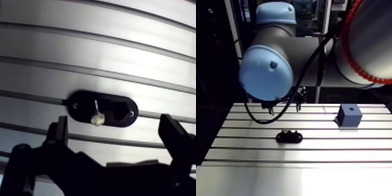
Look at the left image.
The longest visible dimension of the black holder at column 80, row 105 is 4.5 inches.
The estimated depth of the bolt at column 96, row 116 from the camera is 9.7 inches.
